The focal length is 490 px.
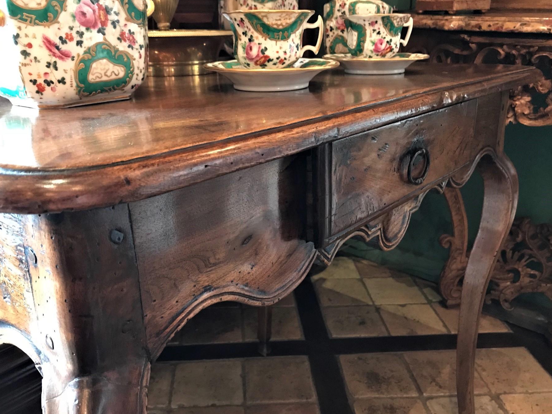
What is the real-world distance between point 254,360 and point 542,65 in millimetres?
940

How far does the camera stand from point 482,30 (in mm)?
974

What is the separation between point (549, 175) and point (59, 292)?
126cm

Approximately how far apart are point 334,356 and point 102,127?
100 centimetres

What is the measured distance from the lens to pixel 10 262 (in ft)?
1.17

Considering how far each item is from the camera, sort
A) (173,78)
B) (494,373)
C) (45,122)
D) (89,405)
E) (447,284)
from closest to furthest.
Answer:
(89,405) → (45,122) → (173,78) → (494,373) → (447,284)

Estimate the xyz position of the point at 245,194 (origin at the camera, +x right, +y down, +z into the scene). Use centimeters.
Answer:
(-3, -1, 42)

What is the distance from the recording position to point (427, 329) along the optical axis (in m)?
1.34

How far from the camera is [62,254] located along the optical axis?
311 millimetres

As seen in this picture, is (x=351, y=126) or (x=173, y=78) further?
(x=173, y=78)

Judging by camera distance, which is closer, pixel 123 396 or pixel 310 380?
pixel 123 396

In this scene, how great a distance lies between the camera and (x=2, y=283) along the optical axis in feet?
1.24

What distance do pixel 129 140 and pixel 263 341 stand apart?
99 centimetres

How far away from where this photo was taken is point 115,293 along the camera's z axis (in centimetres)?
34

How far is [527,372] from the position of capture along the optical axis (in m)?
1.18

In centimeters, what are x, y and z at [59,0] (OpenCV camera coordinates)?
(-20, -19, 44)

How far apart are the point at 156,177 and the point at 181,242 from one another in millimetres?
91

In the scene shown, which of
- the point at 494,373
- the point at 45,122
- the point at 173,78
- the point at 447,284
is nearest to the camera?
the point at 45,122

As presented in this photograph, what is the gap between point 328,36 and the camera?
87cm

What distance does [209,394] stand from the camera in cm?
113

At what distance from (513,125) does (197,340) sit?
3.28 ft

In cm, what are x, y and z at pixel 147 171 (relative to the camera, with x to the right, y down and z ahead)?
(-8, -2, 30)

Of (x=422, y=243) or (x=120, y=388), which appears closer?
(x=120, y=388)
